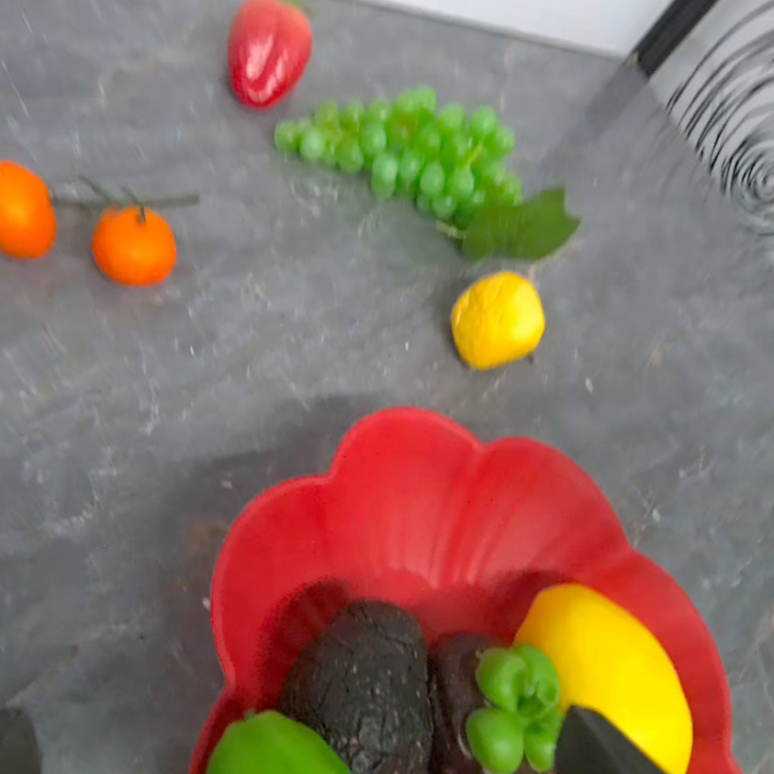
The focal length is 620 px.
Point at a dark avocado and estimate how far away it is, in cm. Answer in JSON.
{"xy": [357, 678], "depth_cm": 21.9}
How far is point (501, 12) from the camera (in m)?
0.67
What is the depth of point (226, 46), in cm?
46.3
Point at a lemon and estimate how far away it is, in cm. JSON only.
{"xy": [499, 311], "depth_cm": 36.5}
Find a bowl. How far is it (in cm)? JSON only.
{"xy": [443, 521], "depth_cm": 31.0}
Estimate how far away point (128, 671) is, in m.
0.25
